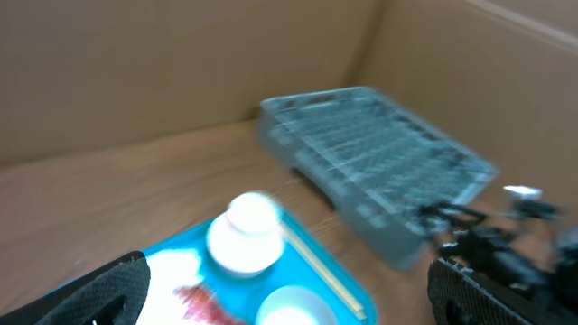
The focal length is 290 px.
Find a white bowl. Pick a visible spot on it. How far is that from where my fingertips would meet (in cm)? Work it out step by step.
Where the fingertips would meet: at (287, 267), depth ~ 9.5 cm
White bowl: at (292, 307), depth ~ 44.0 cm
Forward = object depth - fingertip depth = 44.0 - 9.5 = 34.5 cm
Right of the fingertips ~ 0.4 cm
Down from the fingertips ~ 18.3 cm
Total distance = sqrt(forward**2 + right**2 + down**2) = sqrt(34.5**2 + 0.4**2 + 18.3**2) = 39.1 cm
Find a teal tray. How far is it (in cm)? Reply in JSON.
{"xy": [241, 292], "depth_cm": 45.4}
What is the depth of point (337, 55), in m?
0.950
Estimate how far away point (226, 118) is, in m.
0.795
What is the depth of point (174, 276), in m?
0.406
